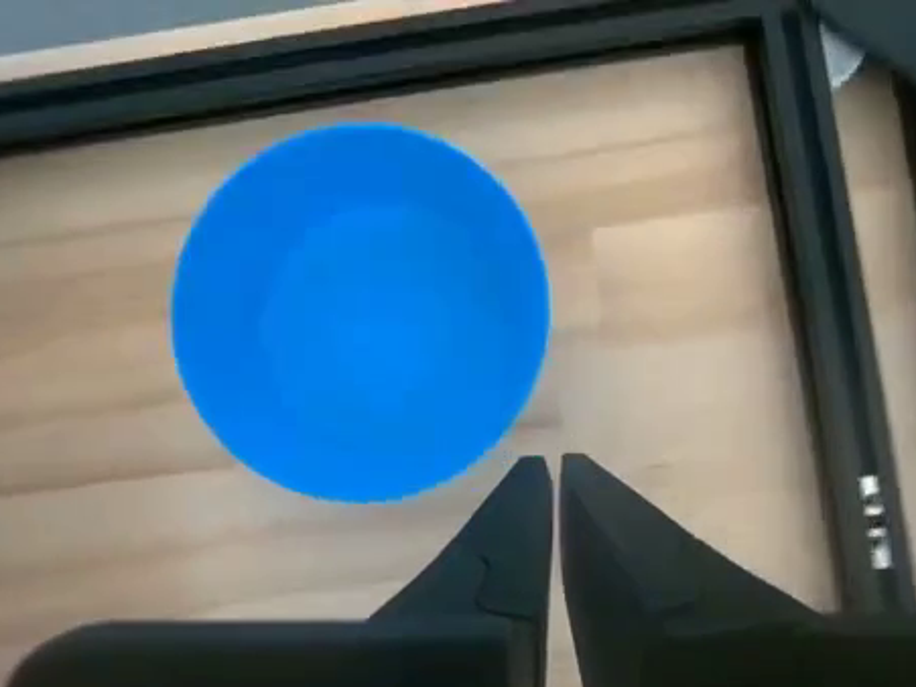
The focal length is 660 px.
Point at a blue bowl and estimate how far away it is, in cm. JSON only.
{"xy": [362, 297], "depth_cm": 24.6}
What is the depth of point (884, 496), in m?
0.23
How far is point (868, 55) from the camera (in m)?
0.25
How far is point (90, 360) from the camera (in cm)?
25.0
